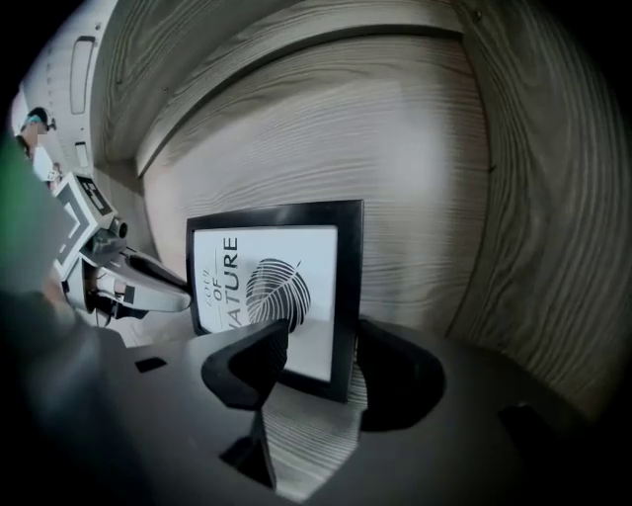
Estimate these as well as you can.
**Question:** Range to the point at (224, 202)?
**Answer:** 0.141m

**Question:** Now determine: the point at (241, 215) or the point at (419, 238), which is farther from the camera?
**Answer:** the point at (241, 215)

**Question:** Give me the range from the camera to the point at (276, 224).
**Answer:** 0.104m

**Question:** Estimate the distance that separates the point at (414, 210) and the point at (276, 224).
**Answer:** 0.094m

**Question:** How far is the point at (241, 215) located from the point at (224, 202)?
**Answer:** 0.053m

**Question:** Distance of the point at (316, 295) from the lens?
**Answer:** 0.099m

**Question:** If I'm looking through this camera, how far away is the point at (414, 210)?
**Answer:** 0.084m

